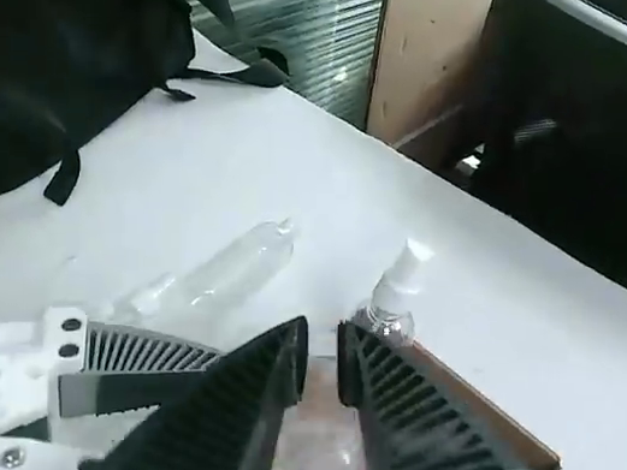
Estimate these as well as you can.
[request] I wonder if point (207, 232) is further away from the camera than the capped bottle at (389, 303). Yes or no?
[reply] Yes
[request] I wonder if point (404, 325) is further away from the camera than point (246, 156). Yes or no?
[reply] No
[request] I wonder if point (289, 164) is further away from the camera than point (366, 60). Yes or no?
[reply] No
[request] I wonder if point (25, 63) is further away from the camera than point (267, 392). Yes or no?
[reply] Yes
